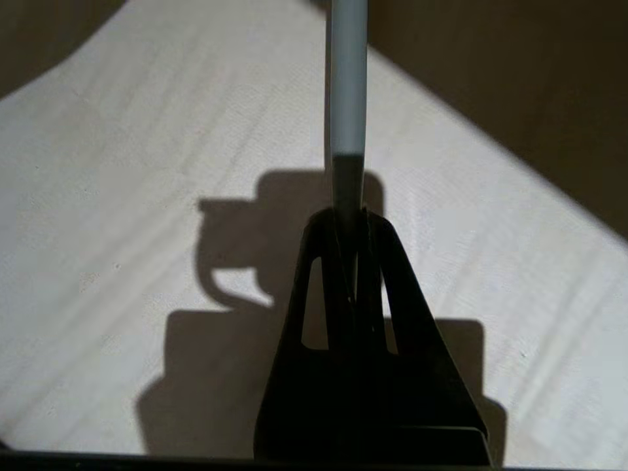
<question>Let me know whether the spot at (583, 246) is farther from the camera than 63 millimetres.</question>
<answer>Yep</answer>
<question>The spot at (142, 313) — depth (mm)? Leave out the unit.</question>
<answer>150</answer>
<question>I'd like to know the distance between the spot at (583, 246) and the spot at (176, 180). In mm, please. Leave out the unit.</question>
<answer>148</answer>
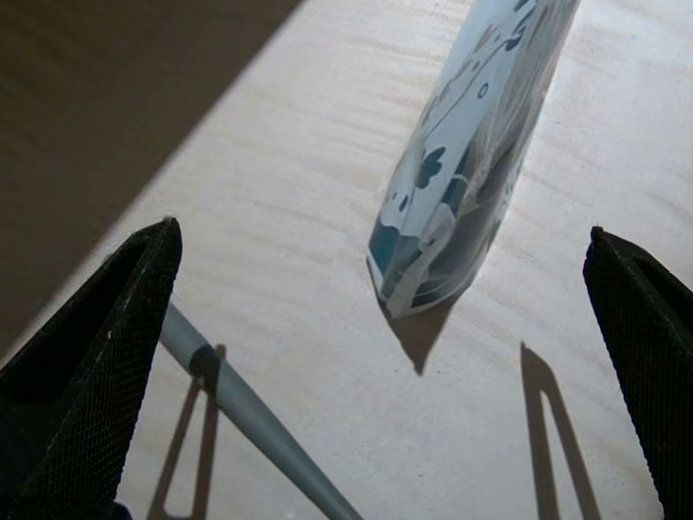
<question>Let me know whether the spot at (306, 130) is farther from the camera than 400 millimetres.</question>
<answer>Nope</answer>
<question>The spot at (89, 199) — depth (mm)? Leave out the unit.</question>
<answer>210</answer>
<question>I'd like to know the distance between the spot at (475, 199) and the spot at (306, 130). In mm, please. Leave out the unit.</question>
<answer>108</answer>
